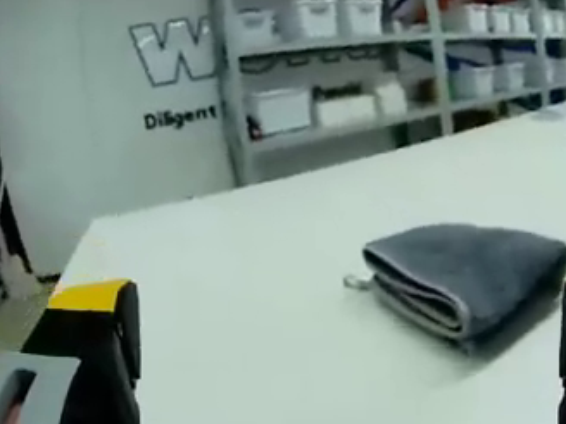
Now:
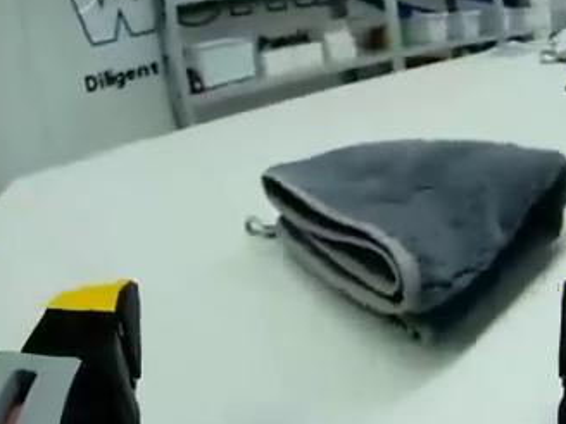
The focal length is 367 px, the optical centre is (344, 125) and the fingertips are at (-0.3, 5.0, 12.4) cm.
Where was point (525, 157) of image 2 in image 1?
[538, 245]
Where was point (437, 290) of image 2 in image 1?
[480, 323]
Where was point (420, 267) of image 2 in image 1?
[470, 310]
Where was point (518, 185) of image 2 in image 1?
[534, 263]
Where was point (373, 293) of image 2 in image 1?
[443, 327]
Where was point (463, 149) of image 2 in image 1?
[499, 235]
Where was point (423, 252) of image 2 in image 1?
[473, 303]
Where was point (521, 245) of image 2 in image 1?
[540, 299]
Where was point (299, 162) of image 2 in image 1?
[387, 238]
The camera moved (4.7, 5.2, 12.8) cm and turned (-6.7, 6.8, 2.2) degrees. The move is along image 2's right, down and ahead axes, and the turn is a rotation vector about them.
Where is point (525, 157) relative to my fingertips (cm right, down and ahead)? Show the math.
Same point in image 1: (538, 245)
Lens distortion: too large to triangulate
Depth ≈ 22.4 cm
Right of the camera ≈ 12.1 cm
Down from the camera ≈ 2.2 cm
Offset = (right, down, depth) - fingertips = (12.1, 2.2, 22.4) - (-0.3, 5.0, 12.4) = (12.4, -2.8, 10.0) cm
Between the fingers? no
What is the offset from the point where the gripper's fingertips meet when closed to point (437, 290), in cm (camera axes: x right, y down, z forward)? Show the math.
Same point in image 1: (480, 323)
Lens distortion: too large to triangulate
Depth ≈ 16.2 cm
Right of the camera ≈ 4.6 cm
Down from the camera ≈ 8.1 cm
Offset = (right, down, depth) - fingertips = (4.6, 8.1, 16.2) - (-0.3, 5.0, 12.4) = (4.9, 3.1, 3.8) cm
Between the fingers? no
